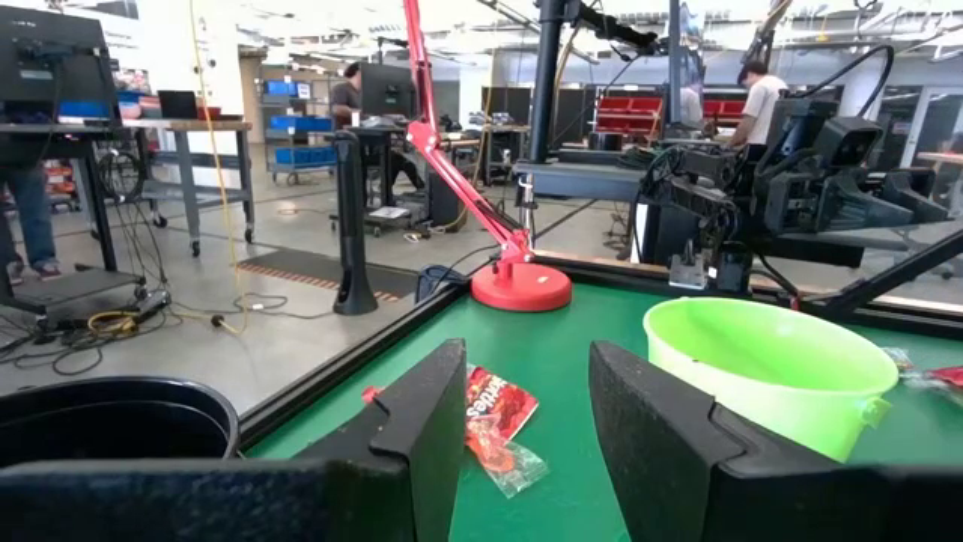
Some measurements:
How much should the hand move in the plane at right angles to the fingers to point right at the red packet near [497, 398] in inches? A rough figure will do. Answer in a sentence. The sideways and vertical offset from the gripper's axis to the red packet near [497, 398] is 0 in left and 7 in down.
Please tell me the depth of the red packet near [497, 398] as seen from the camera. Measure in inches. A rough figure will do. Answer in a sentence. The red packet near [497, 398] appears at a camera distance of 16 in.
